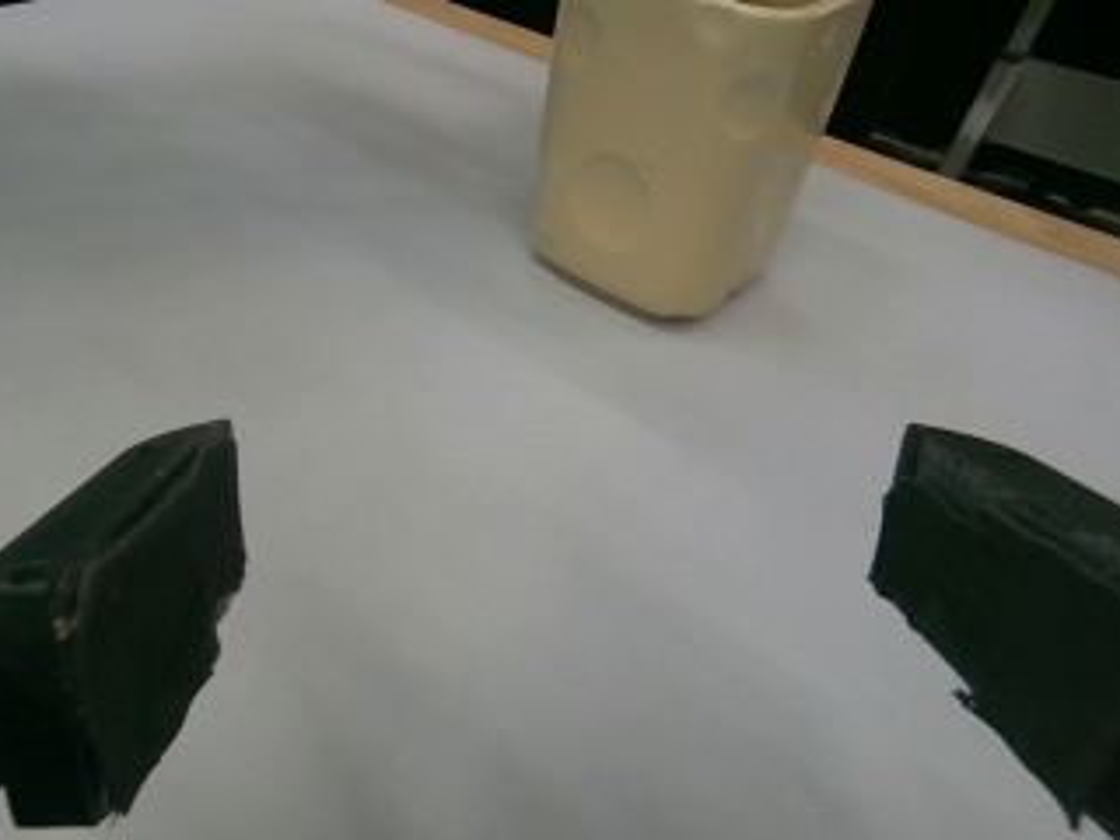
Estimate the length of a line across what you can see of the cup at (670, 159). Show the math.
Real span ≈ 9.4 cm
Endpoints: (540, 159), (810, 159)
Apparent span = 810 − 540 = 270 px
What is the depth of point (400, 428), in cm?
23.3
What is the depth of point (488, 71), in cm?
45.4
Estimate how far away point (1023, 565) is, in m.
0.069
